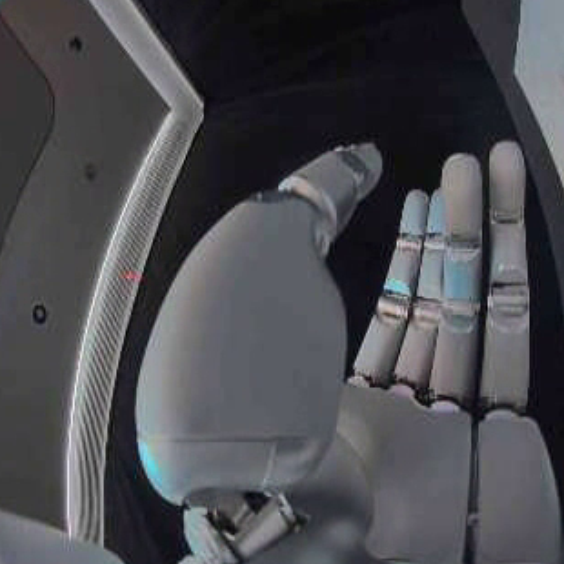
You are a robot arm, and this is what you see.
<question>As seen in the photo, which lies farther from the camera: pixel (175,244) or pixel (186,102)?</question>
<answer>Pixel (186,102).</answer>
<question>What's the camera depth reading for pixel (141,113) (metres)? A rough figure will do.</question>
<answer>1.3 m.</answer>
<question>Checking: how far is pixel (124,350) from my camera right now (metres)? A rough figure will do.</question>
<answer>1.4 m.</answer>
